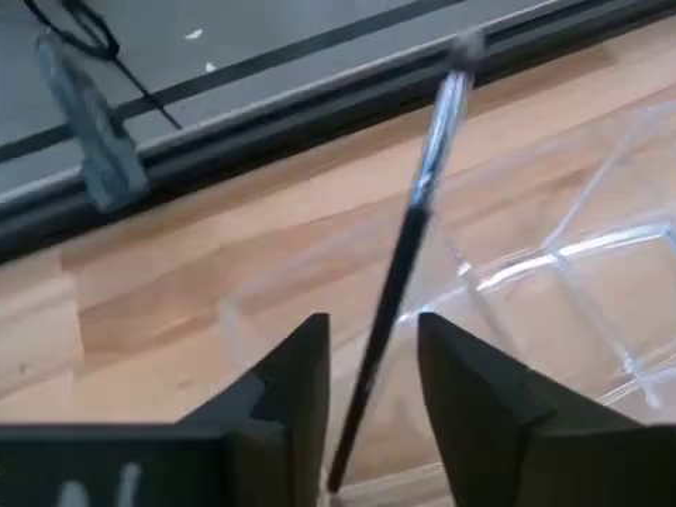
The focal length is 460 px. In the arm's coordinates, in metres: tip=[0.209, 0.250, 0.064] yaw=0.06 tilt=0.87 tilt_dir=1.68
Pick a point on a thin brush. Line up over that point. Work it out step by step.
Thin brush: at (465, 54)
Spot straight below the gripper: (376, 399)
Error right in the picture ≈ 0.050 m
Error up in the picture ≈ 0.156 m
Picture right, in the arm's axes = (cos(yaw), sin(yaw)) = (cos(0.06), sin(0.06)) = (0.998, 0.060)
Picture up, in the arm's axes = (-sin(yaw), cos(yaw)) = (-0.060, 0.998)
Move = error right · picture right + error up · picture up = 0.050 · (0.998, 0.060) + 0.156 · (-0.060, 0.998) = (0.041, 0.159) m
Target = tip + move = (0.209, 0.250) + (0.041, 0.159) = (0.250, 0.409) m
Distance to move = √(0.041² + 0.159²) = 0.164 m
Lined up before the move (within 0.02 m)? 0.164 ≥ 0.02, so no
